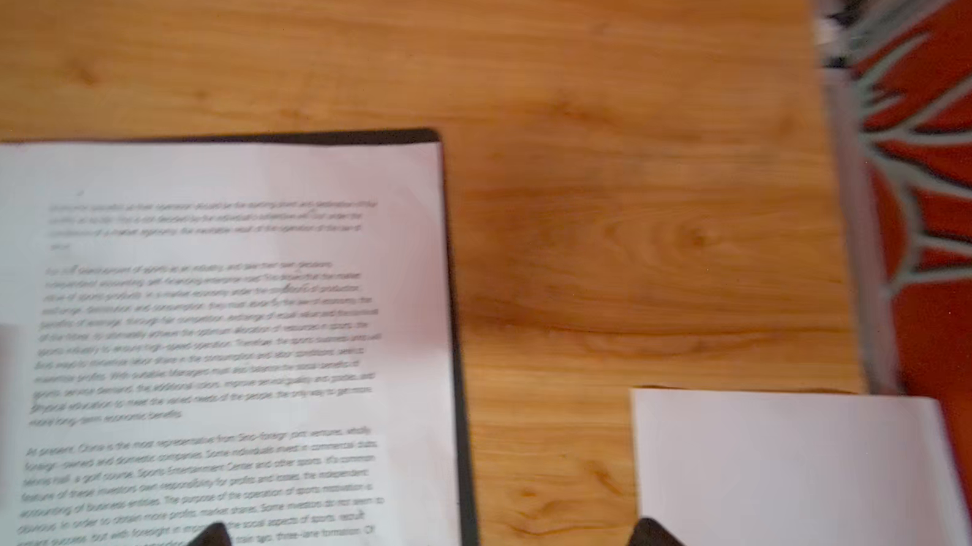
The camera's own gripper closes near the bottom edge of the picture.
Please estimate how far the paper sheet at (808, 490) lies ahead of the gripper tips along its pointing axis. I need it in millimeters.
Around 76 millimetres to go.
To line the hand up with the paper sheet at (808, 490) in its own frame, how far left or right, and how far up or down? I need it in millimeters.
Shift 182 millimetres to the right and 75 millimetres down.
